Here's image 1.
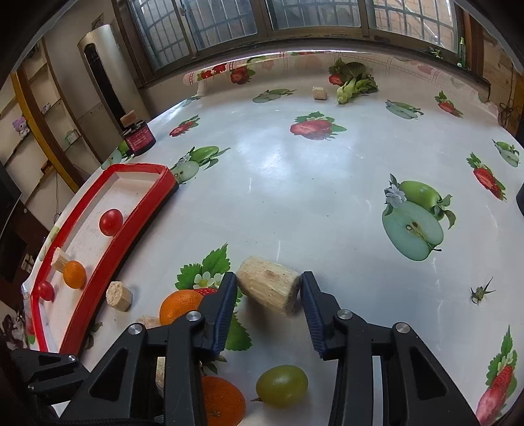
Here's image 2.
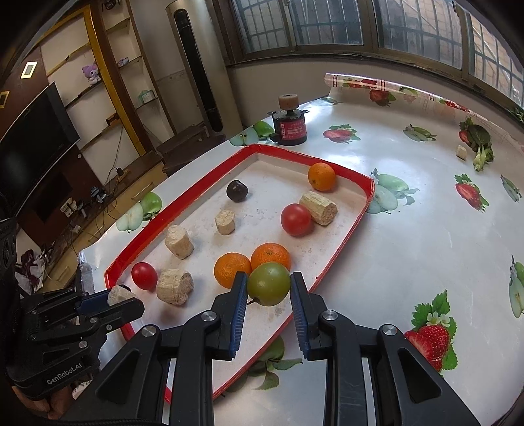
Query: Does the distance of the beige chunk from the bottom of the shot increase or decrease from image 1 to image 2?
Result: increase
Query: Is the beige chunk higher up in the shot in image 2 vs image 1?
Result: yes
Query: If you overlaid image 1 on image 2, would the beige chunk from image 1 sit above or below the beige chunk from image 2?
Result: below
